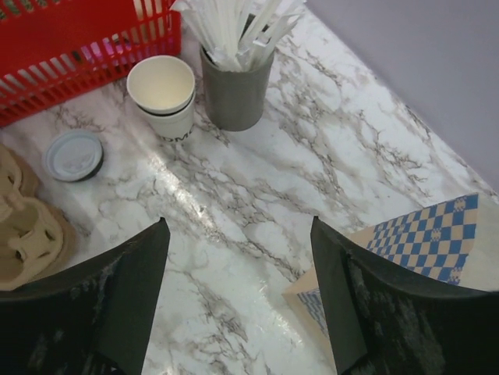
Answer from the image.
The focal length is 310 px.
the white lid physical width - 9.1 cm
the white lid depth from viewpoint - 49.5 cm
